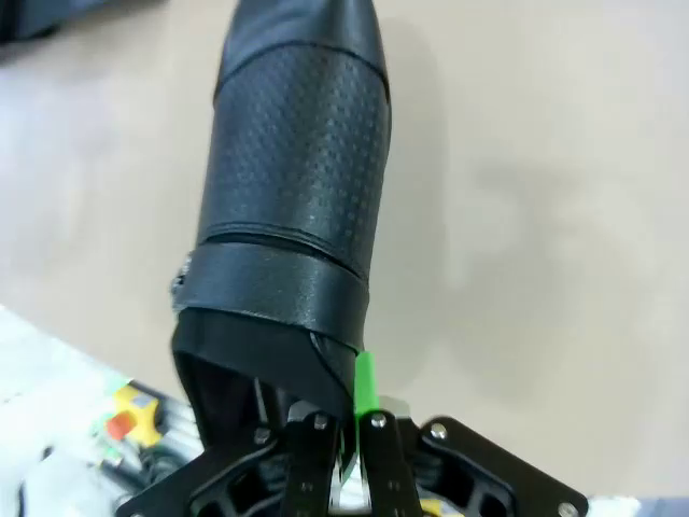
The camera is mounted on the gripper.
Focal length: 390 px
Q1. Is the point at 408,284 less than 50 cm out from the lens?
A1. Yes.

Q2. What's the length of the vector from the point at 408,284 to the point at 281,295?
A2. About 18.8 cm.

Q3. Tell me whether the point at 149,336 is closer to the camera than the point at 346,357.
A3. No.

Q4. The point at 346,357 and the point at 352,331: distance?
A4. About 0.8 cm.

Q5. Tell me how far into the scene the point at 635,248 sits, measured from the camera.
A5. About 22.9 cm.

Q6. Compute the norm of the vector from the point at 149,336 to the point at 509,336.
A6. About 33.8 cm.

Q7. What's the camera depth reading for the point at 352,331?
A7. About 11.7 cm.

